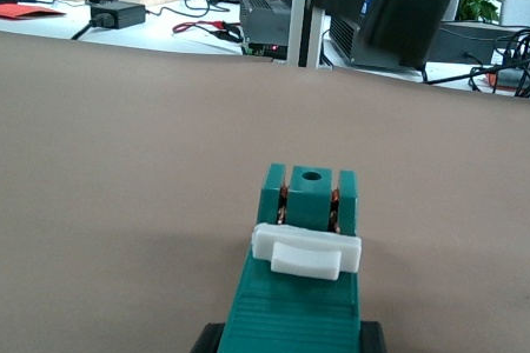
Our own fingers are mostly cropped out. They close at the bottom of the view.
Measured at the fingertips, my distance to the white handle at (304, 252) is 4 cm.
